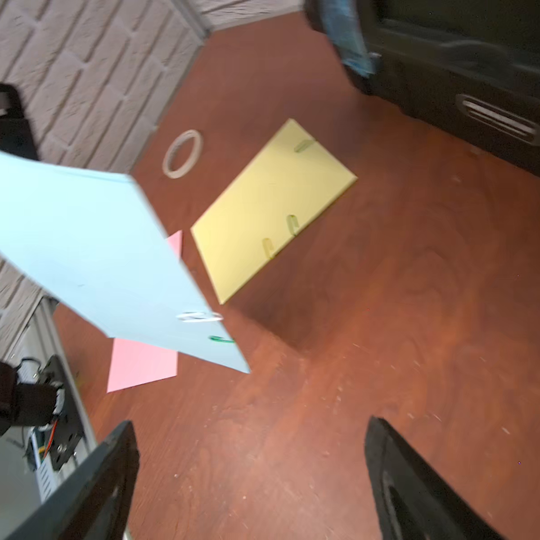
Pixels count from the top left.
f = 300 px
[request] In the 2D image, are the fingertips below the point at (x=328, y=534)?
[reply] No.
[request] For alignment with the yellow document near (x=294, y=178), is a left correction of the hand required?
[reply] no
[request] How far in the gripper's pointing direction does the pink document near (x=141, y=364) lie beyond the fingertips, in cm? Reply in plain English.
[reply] For the fingertips to be even with the pink document near (x=141, y=364), the arm must advance 26.0 centimeters.
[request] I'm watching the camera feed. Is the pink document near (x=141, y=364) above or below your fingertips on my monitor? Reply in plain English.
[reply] The pink document near (x=141, y=364) appears above the fingertips in the photo.
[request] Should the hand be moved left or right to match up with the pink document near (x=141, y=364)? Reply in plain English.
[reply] The side of the gripper that the pink document near (x=141, y=364) is on is the left.
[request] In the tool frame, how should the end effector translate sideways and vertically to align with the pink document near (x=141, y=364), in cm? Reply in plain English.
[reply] In the end effector's frame, pointing the fingers straight at the pink document near (x=141, y=364) calls for a shift of 16.1 centimeters to the left and 22.0 centimeters down.
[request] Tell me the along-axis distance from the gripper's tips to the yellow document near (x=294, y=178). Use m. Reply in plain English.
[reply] The forward distance from the fingertips along the gripper's pointing direction to the yellow document near (x=294, y=178) is 0.309 meters.
